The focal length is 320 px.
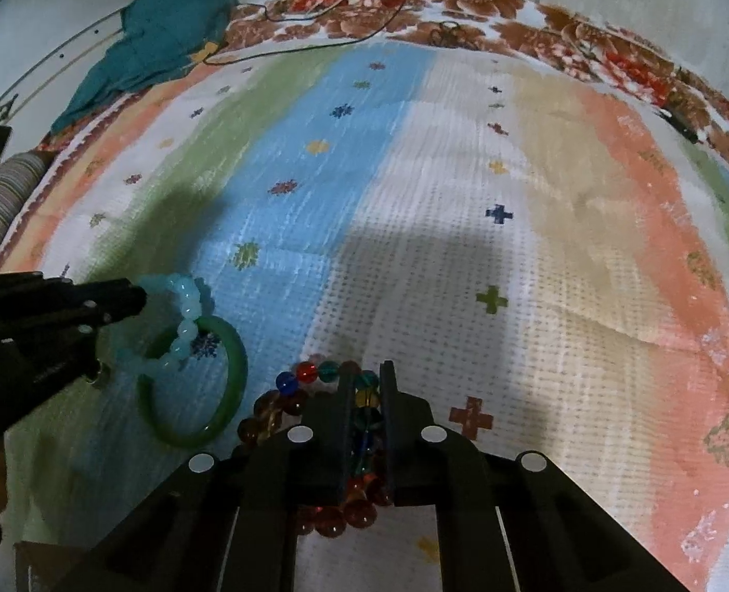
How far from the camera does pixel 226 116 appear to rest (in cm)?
28.2

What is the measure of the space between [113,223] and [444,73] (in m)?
0.381

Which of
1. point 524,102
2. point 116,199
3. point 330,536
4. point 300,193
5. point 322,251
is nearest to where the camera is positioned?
point 330,536

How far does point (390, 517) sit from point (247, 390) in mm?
88

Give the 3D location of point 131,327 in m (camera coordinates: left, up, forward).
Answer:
(0.150, -0.020, 0.166)

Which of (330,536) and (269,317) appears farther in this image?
(269,317)

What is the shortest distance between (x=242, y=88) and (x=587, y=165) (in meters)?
0.391

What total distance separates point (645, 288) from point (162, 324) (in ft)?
0.993

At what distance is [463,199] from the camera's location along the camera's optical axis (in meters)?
0.187

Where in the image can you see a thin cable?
(321,44)

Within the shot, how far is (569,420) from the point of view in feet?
0.384

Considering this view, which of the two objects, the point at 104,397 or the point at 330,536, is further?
the point at 104,397

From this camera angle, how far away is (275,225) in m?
0.192

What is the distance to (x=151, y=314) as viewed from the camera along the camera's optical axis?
17.0cm

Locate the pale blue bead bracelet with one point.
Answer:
[186, 317]

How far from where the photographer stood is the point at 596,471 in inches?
4.03

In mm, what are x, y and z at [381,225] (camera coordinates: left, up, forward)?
(-10, 41, 182)

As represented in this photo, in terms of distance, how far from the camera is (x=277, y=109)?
10.81 inches

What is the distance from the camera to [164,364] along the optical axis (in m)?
0.153
